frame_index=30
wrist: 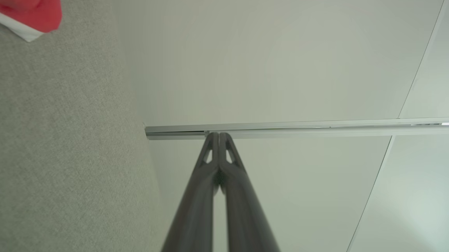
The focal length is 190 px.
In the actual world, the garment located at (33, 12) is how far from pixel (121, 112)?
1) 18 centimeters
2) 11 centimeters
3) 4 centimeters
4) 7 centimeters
1
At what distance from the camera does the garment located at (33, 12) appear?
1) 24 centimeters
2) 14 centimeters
2
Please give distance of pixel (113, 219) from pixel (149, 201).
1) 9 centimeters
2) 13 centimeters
2
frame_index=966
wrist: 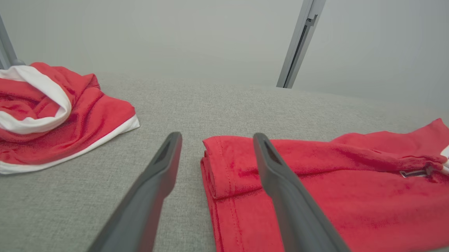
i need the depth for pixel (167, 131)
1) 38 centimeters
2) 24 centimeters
2
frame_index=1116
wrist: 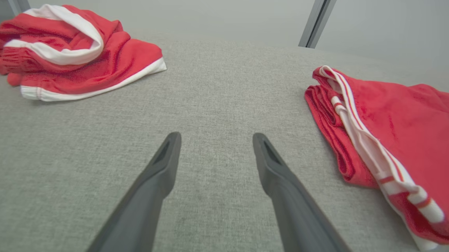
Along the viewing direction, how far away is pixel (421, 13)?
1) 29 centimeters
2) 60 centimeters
2
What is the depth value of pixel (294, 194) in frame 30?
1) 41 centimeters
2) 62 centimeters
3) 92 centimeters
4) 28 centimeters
3
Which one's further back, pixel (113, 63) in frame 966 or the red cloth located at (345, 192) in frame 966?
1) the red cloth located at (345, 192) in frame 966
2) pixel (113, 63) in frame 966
2
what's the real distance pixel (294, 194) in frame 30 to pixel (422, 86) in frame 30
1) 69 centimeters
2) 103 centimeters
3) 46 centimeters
1
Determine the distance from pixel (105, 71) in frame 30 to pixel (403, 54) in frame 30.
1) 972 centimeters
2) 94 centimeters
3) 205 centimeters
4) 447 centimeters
2
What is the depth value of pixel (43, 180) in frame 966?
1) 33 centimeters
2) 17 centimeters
2
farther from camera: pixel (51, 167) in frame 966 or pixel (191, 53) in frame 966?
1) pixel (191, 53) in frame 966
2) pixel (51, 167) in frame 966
1
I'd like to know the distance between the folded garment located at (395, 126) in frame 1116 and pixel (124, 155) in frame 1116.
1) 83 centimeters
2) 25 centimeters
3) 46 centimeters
2
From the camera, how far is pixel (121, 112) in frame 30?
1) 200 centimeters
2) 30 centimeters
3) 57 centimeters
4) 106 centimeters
2
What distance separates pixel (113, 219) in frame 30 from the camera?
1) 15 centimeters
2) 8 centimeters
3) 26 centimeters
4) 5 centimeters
3
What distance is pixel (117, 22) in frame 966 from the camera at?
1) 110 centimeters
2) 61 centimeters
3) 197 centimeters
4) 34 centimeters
2
